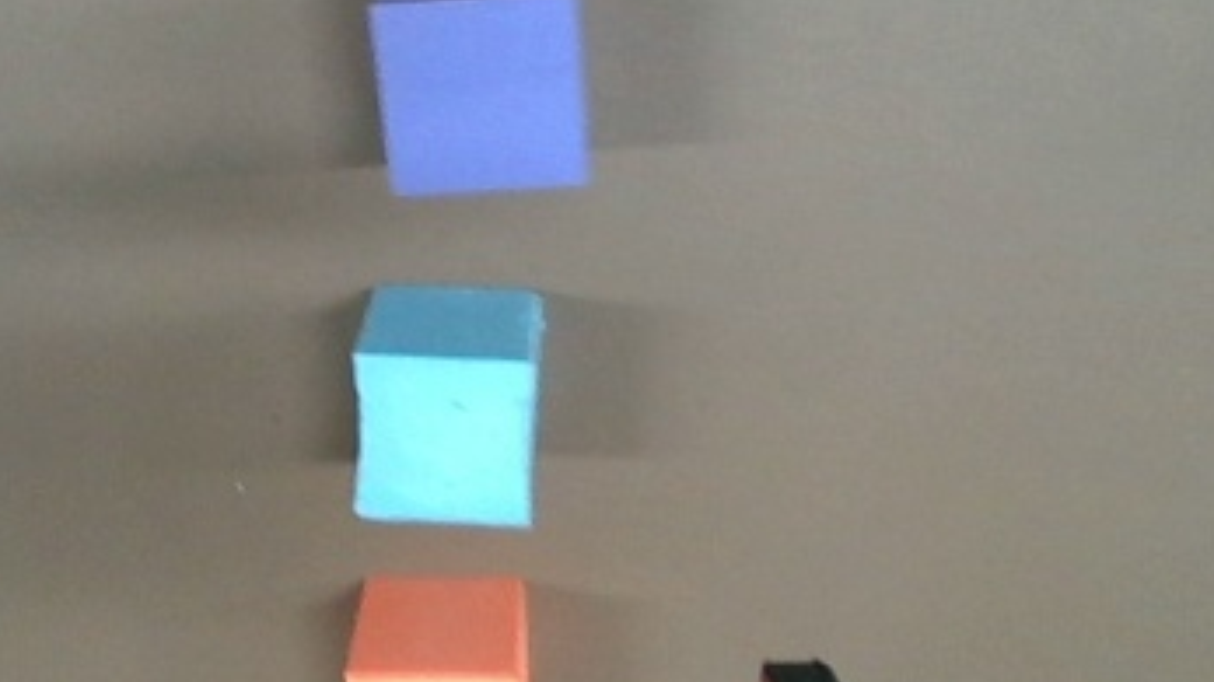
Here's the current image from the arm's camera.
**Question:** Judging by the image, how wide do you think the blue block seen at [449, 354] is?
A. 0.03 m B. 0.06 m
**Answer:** B

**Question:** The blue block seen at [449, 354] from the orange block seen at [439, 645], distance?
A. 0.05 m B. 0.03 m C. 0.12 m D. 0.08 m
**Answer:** C

